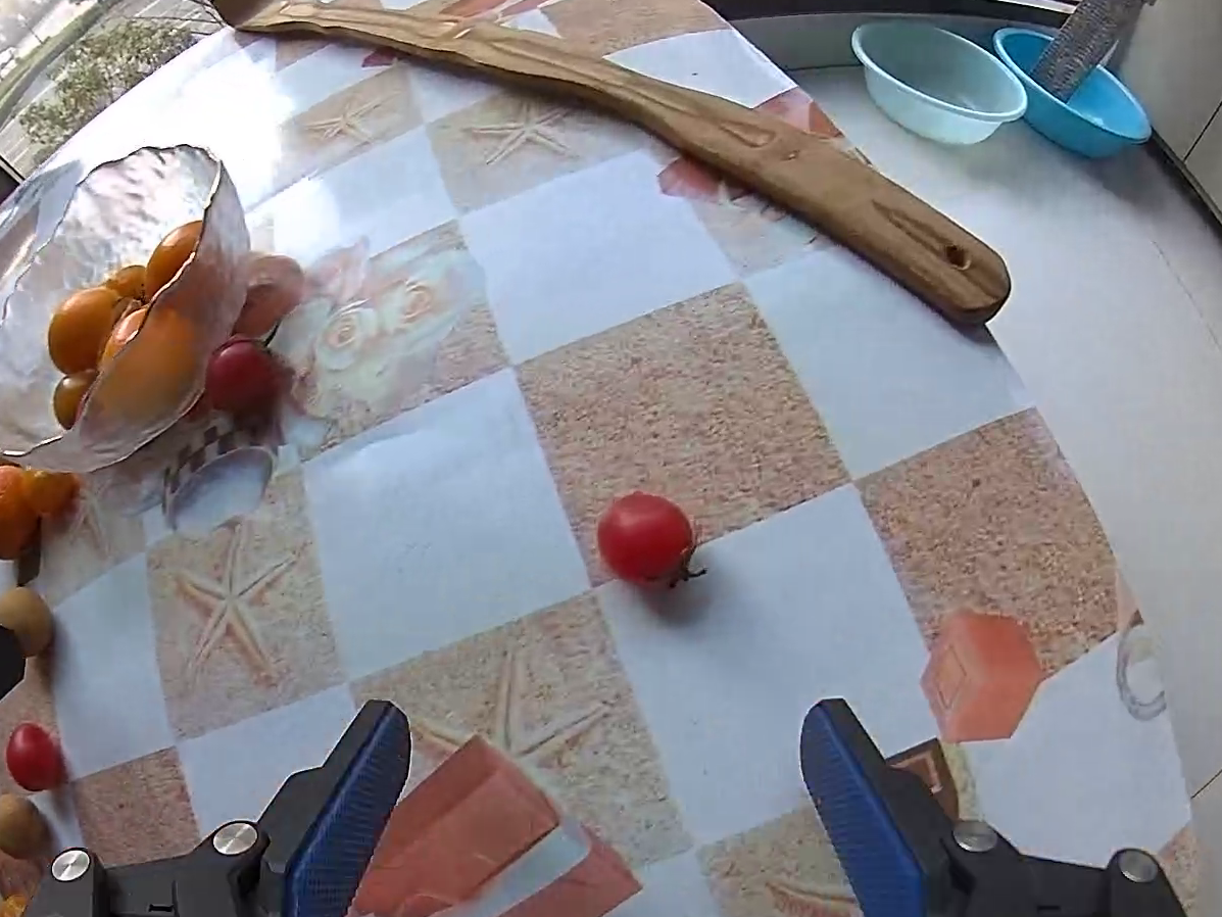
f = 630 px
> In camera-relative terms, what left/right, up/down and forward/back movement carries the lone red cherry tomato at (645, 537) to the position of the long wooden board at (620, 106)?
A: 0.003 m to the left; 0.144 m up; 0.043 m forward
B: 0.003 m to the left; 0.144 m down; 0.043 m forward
A: 0.003 m to the left; 0.144 m up; 0.043 m forward
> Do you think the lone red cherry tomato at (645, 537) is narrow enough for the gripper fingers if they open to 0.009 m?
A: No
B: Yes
A: No
